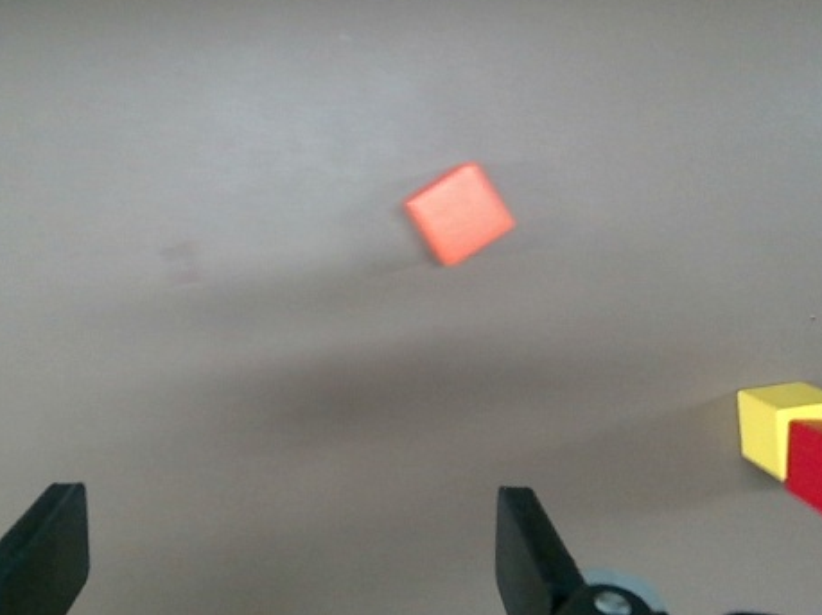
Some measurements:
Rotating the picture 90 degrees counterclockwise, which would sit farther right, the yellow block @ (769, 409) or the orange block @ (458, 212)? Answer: The yellow block
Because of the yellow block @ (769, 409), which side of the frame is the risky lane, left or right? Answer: Right
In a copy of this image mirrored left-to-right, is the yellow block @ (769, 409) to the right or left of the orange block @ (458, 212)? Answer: Left
